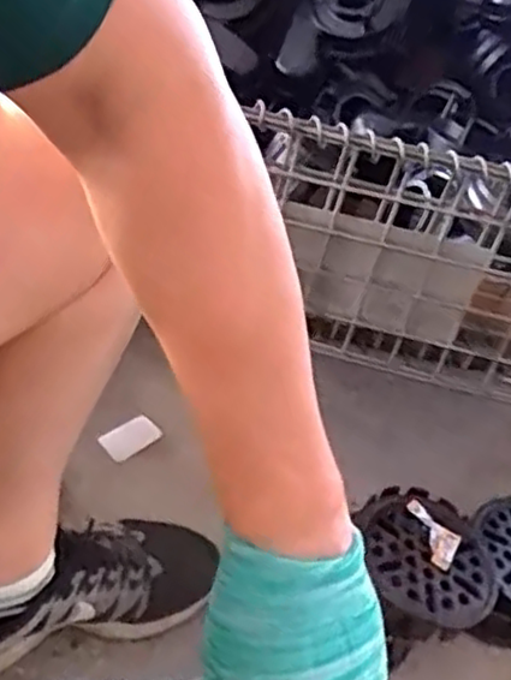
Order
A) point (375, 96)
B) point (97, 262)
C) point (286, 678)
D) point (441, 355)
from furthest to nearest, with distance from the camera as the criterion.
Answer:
point (375, 96) > point (441, 355) > point (97, 262) > point (286, 678)

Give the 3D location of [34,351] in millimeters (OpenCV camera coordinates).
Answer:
(-151, 8, 530)

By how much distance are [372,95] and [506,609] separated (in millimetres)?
648

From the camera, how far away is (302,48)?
106.6 centimetres

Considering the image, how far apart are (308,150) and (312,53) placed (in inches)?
17.43

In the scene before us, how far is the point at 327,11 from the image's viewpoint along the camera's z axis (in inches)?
39.02

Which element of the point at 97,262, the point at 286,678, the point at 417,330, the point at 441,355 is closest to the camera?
the point at 286,678

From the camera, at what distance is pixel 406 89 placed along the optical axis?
1.028 m

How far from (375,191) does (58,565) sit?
16.68 inches

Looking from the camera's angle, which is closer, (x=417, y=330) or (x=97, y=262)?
(x=97, y=262)

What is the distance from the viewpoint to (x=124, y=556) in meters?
0.724

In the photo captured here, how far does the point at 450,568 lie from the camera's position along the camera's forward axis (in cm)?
75.8

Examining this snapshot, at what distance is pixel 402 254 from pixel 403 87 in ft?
1.314

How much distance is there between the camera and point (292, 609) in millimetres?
402

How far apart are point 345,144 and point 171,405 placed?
0.403m

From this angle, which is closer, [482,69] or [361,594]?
[361,594]

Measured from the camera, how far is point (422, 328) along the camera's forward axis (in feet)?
2.575

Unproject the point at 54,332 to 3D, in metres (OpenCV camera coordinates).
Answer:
(-0.137, -0.005, 0.527)

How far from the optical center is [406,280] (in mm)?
749

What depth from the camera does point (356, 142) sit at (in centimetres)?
66.1

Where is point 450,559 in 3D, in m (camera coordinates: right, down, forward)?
(0.183, 0.205, 0.764)

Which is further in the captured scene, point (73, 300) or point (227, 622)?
point (73, 300)

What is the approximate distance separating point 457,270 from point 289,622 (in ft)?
1.385
